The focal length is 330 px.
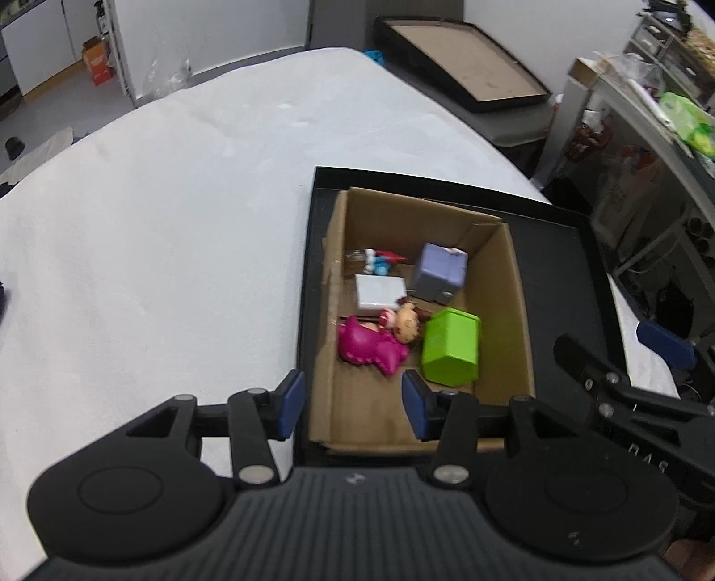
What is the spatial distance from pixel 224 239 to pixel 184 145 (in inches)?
7.88

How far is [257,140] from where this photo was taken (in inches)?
16.83

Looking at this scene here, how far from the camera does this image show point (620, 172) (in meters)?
0.550

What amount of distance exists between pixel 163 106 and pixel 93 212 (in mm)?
250

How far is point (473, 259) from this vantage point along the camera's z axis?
32.8 centimetres

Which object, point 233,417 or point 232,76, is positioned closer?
point 233,417

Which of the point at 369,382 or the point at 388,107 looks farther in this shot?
the point at 388,107

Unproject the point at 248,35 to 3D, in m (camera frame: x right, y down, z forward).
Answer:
(-0.490, -1.216, 1.137)

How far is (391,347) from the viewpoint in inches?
11.05

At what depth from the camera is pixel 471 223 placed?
0.287m

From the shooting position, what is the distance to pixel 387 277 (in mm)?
308

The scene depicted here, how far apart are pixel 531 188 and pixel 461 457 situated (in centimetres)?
51.7

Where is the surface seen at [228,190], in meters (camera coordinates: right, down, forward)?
(-0.157, -0.133, 0.381)

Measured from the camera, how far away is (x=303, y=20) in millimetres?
1230

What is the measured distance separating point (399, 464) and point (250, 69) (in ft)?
2.263

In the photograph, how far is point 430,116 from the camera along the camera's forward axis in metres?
0.502

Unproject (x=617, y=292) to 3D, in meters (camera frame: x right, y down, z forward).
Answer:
(0.408, -0.007, 0.395)

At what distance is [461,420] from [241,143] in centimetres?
46.4

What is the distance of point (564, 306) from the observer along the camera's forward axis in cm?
37.5

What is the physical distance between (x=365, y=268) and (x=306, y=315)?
71 millimetres

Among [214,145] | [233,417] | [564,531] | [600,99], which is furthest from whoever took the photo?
[600,99]

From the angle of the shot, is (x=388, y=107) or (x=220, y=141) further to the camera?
(x=388, y=107)

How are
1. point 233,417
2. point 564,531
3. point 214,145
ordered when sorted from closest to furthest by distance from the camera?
point 564,531 < point 233,417 < point 214,145
